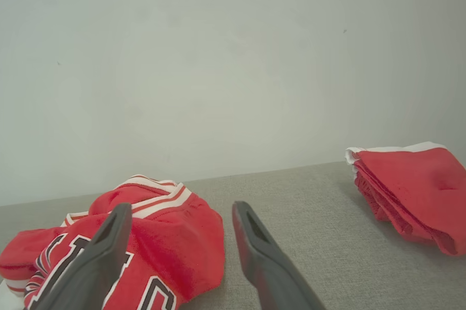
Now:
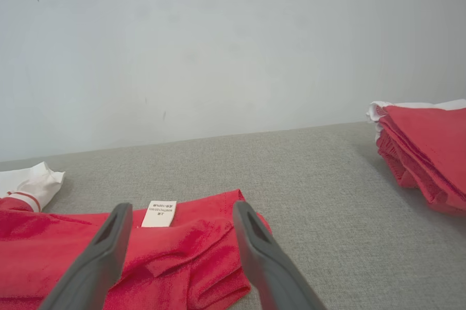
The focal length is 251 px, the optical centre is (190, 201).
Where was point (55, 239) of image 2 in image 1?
hidden
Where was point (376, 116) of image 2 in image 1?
[351, 160]
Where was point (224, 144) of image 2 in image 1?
[224, 185]
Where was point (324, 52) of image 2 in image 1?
[309, 101]
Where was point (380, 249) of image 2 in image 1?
[359, 275]
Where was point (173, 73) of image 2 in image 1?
[176, 123]
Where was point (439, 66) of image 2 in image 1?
[415, 107]
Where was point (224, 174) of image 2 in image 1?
[224, 213]
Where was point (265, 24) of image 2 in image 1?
[255, 80]
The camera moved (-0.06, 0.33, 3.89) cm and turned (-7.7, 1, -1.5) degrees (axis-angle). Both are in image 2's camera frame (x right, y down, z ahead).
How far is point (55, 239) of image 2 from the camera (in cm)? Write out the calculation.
Same point in image 1: hidden, so can't triangulate
Estimated depth ≈ 22.0 cm
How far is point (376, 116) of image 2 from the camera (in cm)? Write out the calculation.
Same point in image 1: (351, 160)
Lens distortion: small
Corrected for the turn = (351, 160) rotated by (7.7, -1, 1.5) degrees = (351, 129)
Parallax in x = 351 − 376 = -25 px
Pixels from centre = 351 − 190 = 161 px
Depth = (focal length × move right − pixels from centre × move ahead) ÷ parallax = (251 × (-0.06) − 161 × 3.89) ÷ (-25) = (-15.06 − 626.29) ÷ (-25) = -641.35 ÷ (-25) = 25.7 cm
